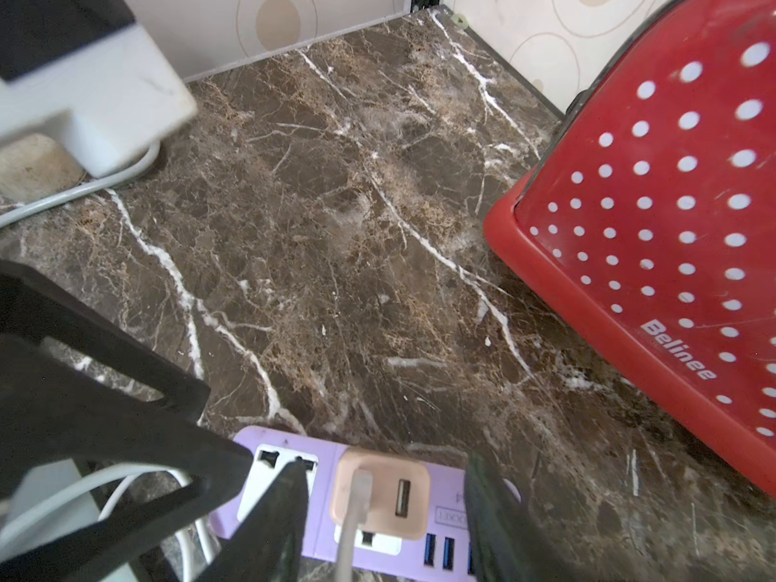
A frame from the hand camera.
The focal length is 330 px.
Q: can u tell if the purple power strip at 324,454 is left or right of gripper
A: left
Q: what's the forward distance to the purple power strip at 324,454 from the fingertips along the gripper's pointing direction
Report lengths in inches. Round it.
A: 2
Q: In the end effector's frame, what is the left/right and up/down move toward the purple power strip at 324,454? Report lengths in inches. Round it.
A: 1 left, 3 down
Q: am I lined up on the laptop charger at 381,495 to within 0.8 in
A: no
